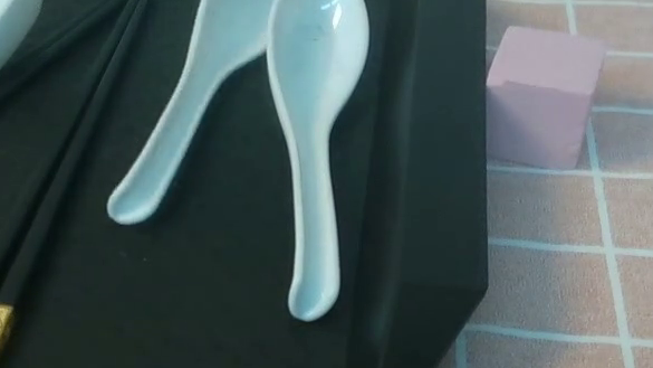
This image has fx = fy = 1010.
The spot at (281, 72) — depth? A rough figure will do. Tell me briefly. Approximately 0.40m.
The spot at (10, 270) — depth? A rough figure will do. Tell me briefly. Approximately 0.34m.
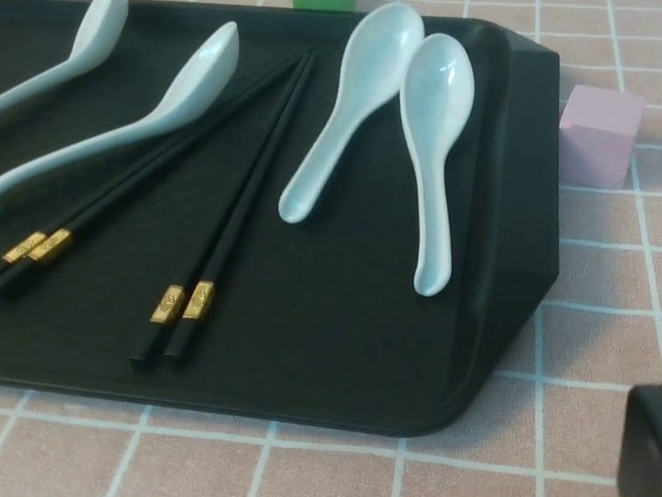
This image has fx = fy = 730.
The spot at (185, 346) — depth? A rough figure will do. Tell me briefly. Approximately 0.30m.
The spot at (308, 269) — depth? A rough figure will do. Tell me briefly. Approximately 0.34m.
